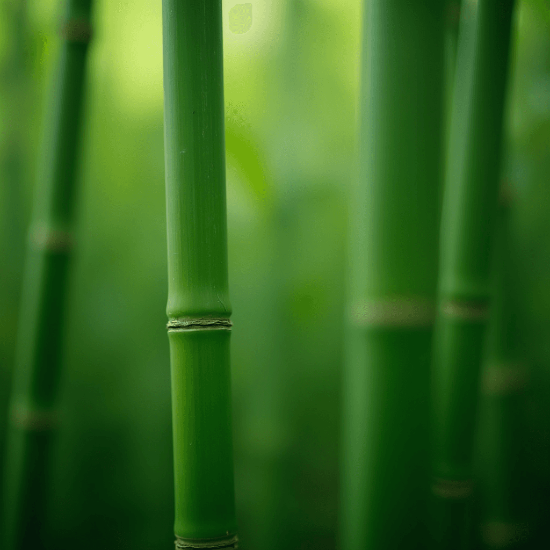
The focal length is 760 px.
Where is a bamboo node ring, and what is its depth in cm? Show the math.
Pixel: (394, 312)
Edge pixels: (350, 315), (435, 311)
Span in pixels = √((435 − 350)² + (315 − 311)²) = 85 px
Real span ≈ 6.7 cm
Distance = focal length × real span / span in pixels = 760 × 6.7 / 85 = 59.9 cm
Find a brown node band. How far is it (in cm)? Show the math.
Pixel: (452, 488)
Edge pixels: (432, 487), (473, 489)
Span in pixels = √((473 − 432)² + (489 − 487)²) = 41 px
Real span ≈ 4.0 cm
Distance = focal length × real span / span in pixels = 760 × 4.0 / 41 = 74.1 cm
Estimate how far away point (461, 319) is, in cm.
72.2
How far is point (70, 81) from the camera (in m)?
0.84
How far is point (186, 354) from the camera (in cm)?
59.2
